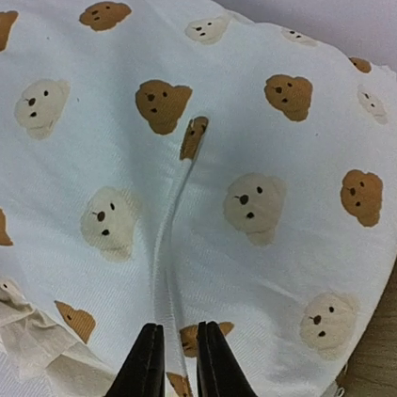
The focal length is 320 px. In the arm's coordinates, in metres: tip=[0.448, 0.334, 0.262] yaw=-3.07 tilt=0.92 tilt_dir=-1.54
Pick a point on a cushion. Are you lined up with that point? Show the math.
Cushion: pixel (171, 181)
Spot straight below the gripper: (176, 331)
Gap right in the image ≈ -0.002 m
Gap up in the image ≈ 0.075 m
Image right, in the arm's axes = (cos(yaw), sin(yaw)) = (cos(-3.07), sin(-3.07)) = (-0.997, -0.072)
Image up, in the arm's axes = (-sin(yaw), cos(yaw)) = (0.072, -0.997)
Move = gap right · image right + gap up · image up = -0.002 · (-0.997, -0.072) + 0.075 · (0.072, -0.997) = (0.007, -0.075) m
Target = tip + move = (0.448, 0.334) + (0.007, -0.075) = (0.455, 0.259) m
Distance to move = √(0.007² + (-0.075)²) = 0.075 m
Lined up (within 0.02 m)? 0.075 ≥ 0.02, so no
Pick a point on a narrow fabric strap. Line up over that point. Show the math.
Narrow fabric strap: pixel (172, 201)
Spot straight below the gripper: (176, 331)
Gap right in the image ≈ -0.001 m
Gap up in the image ≈ 0.064 m
Image right, in the arm's axes = (cos(yaw), sin(yaw)) = (cos(-3.07), sin(-3.07)) = (-0.997, -0.072)
Image up, in the arm's axes = (-sin(yaw), cos(yaw)) = (0.072, -0.997)
Move = gap right · image right + gap up · image up = -0.001 · (-0.997, -0.072) + 0.064 · (0.072, -0.997) = (0.006, -0.064) m
Target = tip + move = (0.448, 0.334) + (0.006, -0.064) = (0.454, 0.270) m
Distance to move = √(0.006² + (-0.064)²) = 0.064 m
Lined up to begin with (within 0.02 m)? 0.064 ≥ 0.02, so no
